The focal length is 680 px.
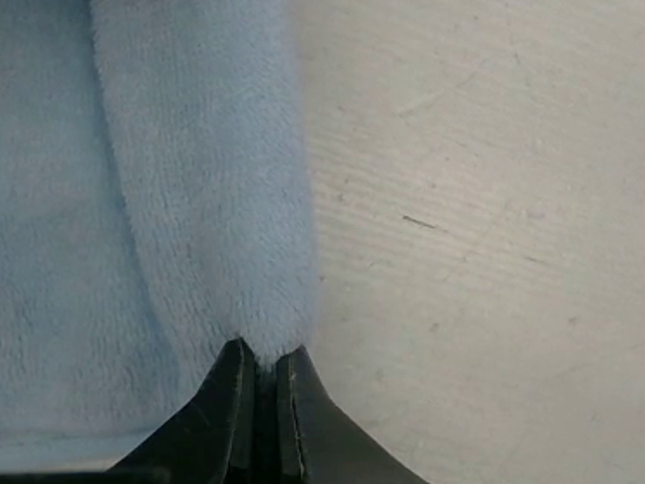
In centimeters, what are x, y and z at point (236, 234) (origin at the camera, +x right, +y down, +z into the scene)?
(-2.0, -0.2, 15.3)

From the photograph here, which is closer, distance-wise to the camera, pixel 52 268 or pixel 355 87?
pixel 52 268

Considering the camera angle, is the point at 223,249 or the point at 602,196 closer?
the point at 223,249

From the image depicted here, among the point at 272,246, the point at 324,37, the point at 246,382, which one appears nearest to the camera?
the point at 246,382

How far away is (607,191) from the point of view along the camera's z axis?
202 mm

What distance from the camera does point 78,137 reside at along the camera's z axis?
0.175 meters

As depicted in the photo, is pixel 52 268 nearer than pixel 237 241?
No

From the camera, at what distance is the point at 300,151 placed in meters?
0.160

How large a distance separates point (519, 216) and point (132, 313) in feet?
0.364

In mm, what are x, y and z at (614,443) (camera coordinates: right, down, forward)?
(84, 58, 198)

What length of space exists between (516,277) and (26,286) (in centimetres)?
13.5

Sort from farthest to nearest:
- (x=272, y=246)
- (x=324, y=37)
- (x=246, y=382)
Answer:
(x=324, y=37)
(x=272, y=246)
(x=246, y=382)

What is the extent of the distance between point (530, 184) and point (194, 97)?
0.323 ft

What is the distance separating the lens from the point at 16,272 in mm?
172

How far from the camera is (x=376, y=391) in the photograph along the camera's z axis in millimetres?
191

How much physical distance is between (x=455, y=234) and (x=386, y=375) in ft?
0.146

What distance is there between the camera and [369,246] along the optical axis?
193 millimetres

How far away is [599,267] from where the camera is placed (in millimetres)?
200

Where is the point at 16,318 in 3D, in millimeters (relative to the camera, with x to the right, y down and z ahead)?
(-80, 20, 171)

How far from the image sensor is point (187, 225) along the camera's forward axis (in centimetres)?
16.0

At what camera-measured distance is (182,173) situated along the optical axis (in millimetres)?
162

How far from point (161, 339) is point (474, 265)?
90 millimetres

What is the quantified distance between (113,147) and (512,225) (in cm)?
11.2
